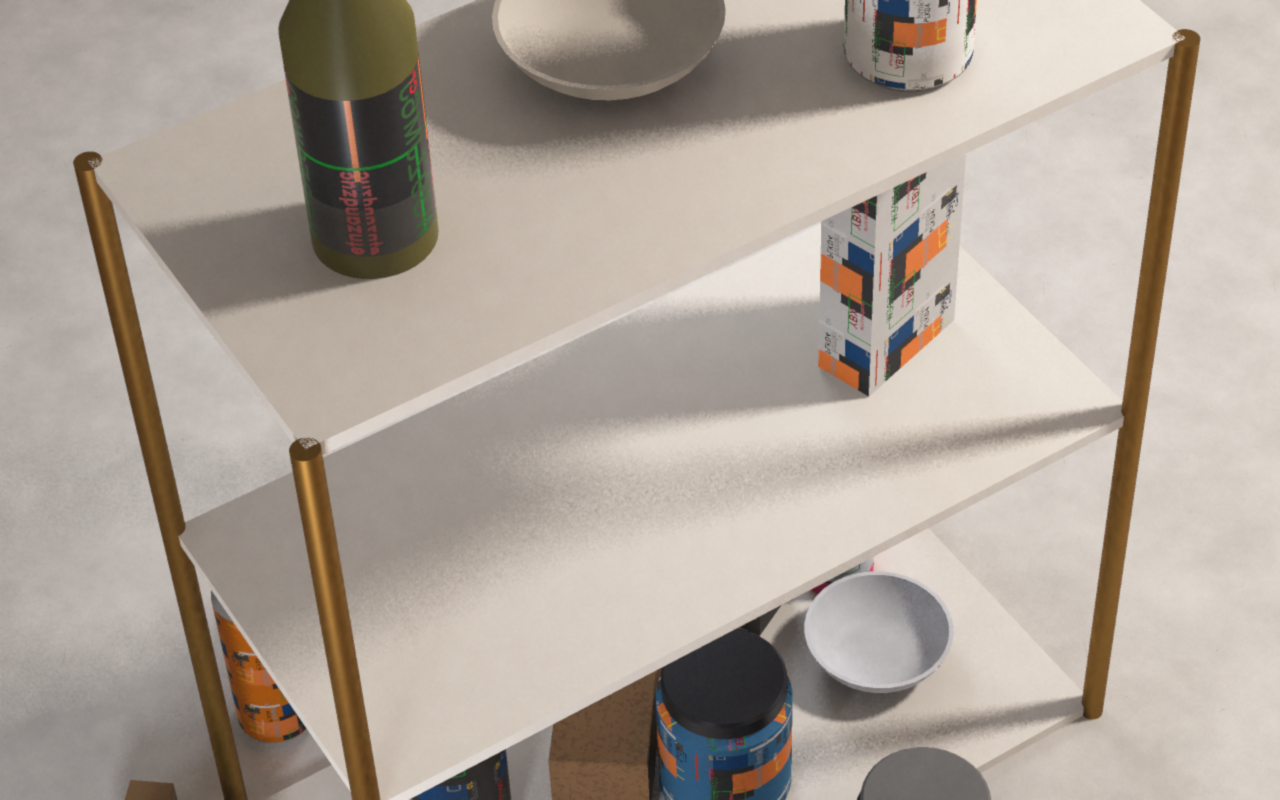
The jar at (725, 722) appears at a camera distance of 5.7 ft.
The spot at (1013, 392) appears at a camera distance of 5.5 ft.
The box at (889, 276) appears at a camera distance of 5.3 ft.
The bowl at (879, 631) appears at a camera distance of 6.2 ft.
